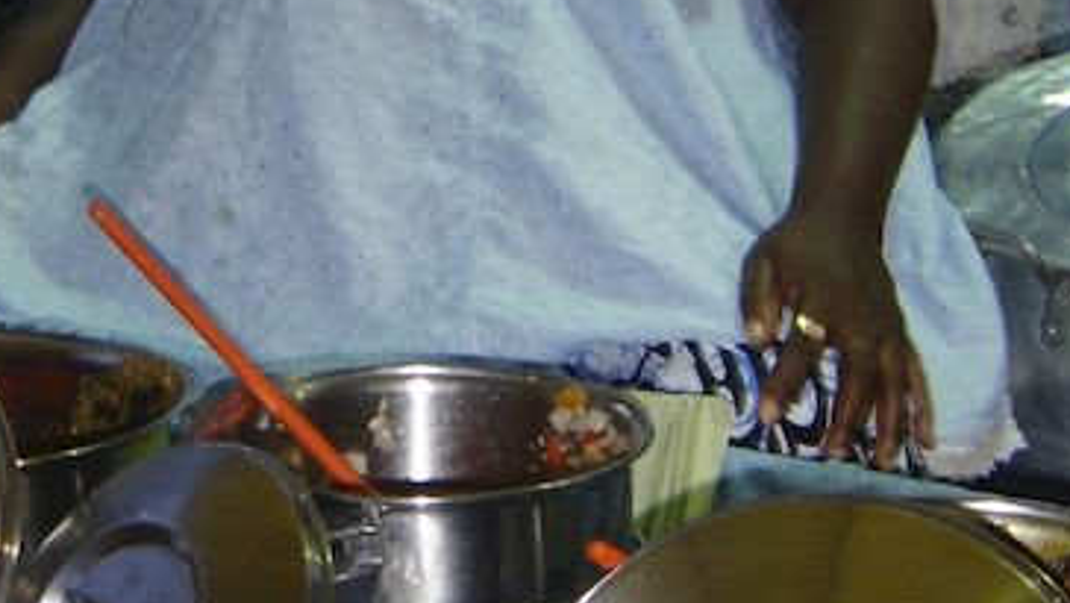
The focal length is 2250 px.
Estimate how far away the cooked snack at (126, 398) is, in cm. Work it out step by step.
Opposite edges: (71, 408), (186, 384)
Physical size across the view ≈ 9.8 cm
Size in pixels = √((186 − 71)² + (408 − 384)²) = 117 px
Distance from the camera = focal length × physical size ÷ size in pixels = 2250 × 9.8 ÷ 117 = 188.5 cm
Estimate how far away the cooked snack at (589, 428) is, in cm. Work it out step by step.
Opposite edges: (572, 381), (572, 473)
Physical size across the view ≈ 6.7 cm
Size in pixels = 473 − 381 = 92 px
Distance from the camera = focal length × physical size ÷ size in pixels = 2250 × 6.7 ÷ 92 = 163.9 cm
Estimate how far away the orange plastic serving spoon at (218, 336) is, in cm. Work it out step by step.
Opposite edges: (88, 200), (360, 493)
Physical size across the view ≈ 28.0 cm
Size in pixels = √((360 − 88)² + (493 − 200)²) = 400 px
Distance from the camera = focal length × physical size ÷ size in pixels = 2250 × 28.0 ÷ 400 = 157.5 cm
